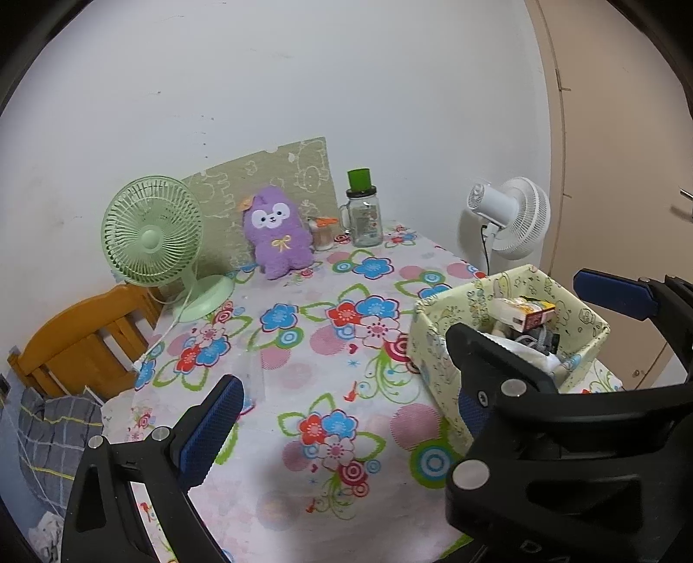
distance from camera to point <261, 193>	603 millimetres
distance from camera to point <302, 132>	573 millimetres
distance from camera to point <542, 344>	240 millimetres
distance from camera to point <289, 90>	497 millimetres
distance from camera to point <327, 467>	243 millimetres
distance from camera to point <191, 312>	522 millimetres
